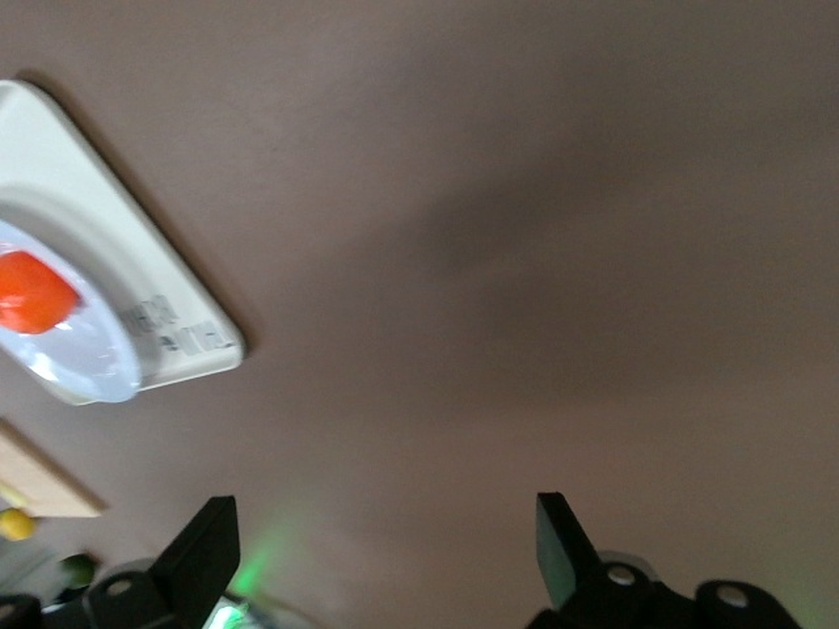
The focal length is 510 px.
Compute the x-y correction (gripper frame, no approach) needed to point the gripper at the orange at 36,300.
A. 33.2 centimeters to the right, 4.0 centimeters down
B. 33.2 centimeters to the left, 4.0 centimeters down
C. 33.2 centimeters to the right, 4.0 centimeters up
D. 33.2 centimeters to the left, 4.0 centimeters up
D.
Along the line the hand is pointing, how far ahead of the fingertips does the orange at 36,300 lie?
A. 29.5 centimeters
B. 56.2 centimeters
A.
